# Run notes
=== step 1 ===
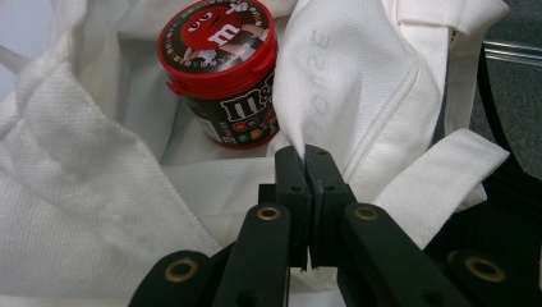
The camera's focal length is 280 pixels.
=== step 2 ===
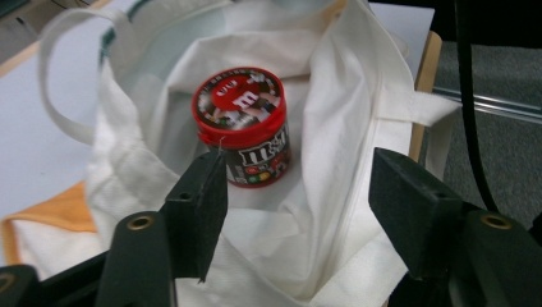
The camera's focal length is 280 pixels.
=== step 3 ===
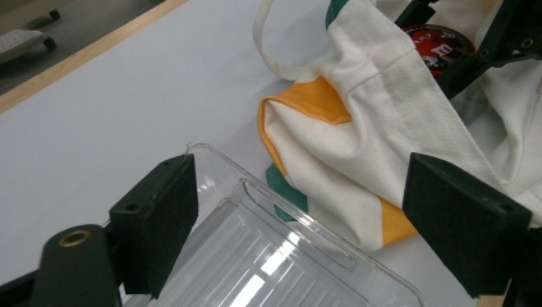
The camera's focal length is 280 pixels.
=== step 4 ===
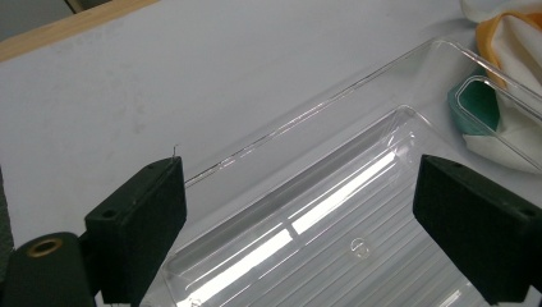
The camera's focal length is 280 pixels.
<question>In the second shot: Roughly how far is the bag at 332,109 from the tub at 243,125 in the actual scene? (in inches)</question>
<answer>2.7 inches.</answer>
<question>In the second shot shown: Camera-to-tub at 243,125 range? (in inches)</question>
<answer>6.8 inches.</answer>
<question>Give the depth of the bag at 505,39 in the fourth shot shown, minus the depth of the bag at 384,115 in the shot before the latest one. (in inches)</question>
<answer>1.5 inches.</answer>
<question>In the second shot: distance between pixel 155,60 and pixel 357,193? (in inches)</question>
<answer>7.7 inches.</answer>
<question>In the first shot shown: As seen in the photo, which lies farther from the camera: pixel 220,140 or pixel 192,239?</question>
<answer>Pixel 220,140.</answer>
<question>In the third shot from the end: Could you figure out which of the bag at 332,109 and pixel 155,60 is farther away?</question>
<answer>Pixel 155,60.</answer>
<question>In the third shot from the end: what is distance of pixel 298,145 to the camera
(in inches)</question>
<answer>9.8 inches.</answer>
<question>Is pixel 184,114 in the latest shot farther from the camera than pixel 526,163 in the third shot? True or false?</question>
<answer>True.</answer>
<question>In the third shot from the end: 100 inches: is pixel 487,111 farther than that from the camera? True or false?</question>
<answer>False.</answer>
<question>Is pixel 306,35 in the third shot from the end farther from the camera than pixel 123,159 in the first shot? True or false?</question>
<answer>True.</answer>
